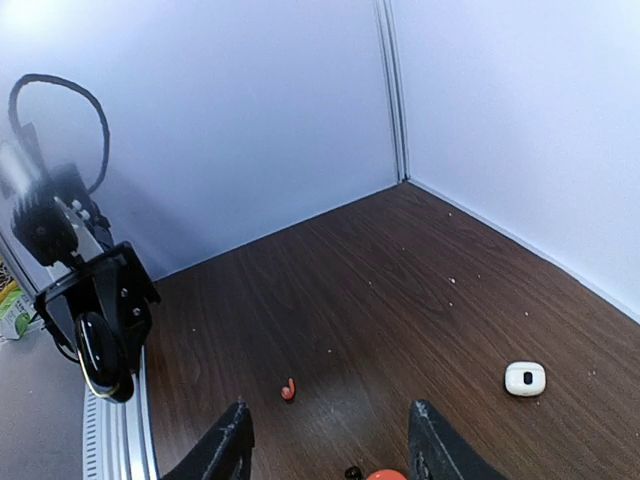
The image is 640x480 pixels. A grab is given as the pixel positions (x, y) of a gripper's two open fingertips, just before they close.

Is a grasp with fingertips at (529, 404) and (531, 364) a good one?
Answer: Yes

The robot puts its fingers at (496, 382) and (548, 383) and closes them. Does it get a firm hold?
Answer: Yes

